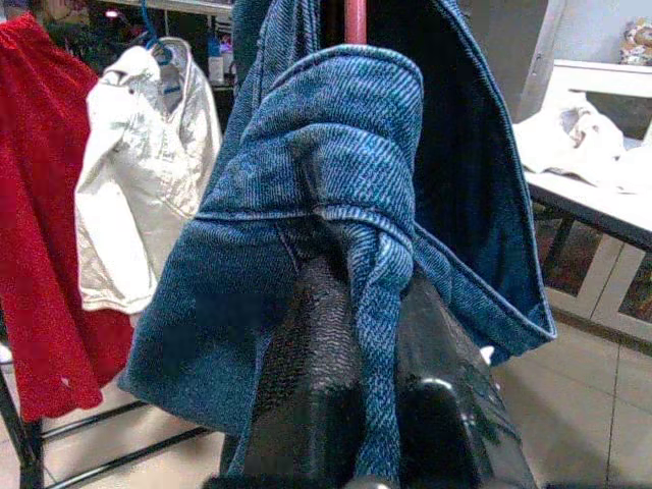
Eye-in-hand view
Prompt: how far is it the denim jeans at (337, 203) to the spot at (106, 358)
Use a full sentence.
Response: Measured in 3D, the distance from the denim jeans at (337, 203) to the spot at (106, 358) is 0.775 metres.

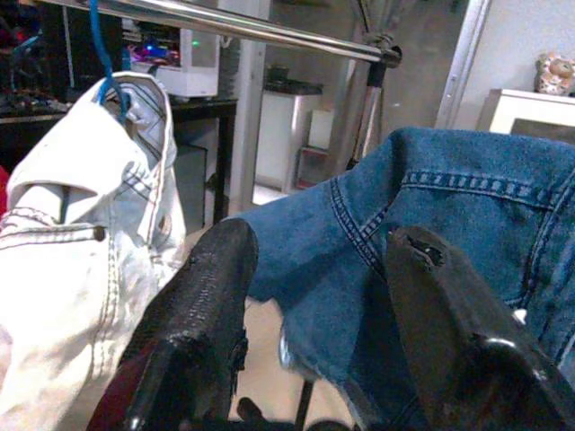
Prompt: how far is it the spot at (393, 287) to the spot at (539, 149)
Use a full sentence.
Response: Measured in 3D, the distance from the spot at (393, 287) to the spot at (539, 149) is 0.136 metres.

